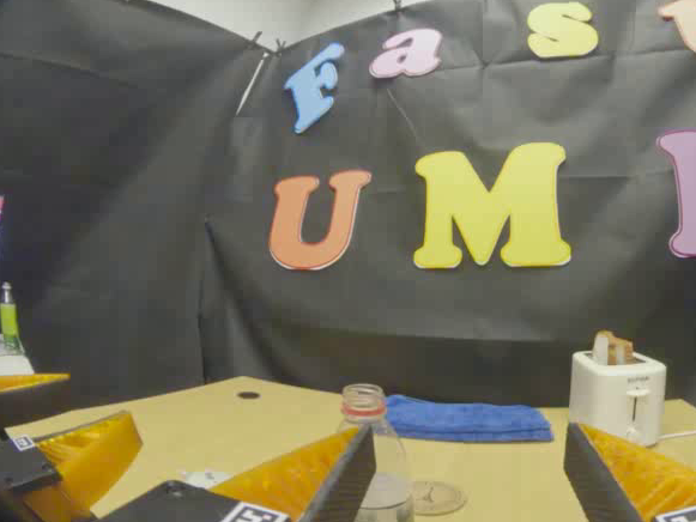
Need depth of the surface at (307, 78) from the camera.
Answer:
Approx. 131.4 centimeters
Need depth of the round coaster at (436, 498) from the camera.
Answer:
Approx. 38.9 centimeters
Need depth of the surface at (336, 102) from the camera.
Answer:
Approx. 117.7 centimeters
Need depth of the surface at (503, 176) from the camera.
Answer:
Approx. 77.6 centimeters
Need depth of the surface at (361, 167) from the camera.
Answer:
Approx. 103.7 centimeters
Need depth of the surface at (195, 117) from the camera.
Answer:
Approx. 134.3 centimeters
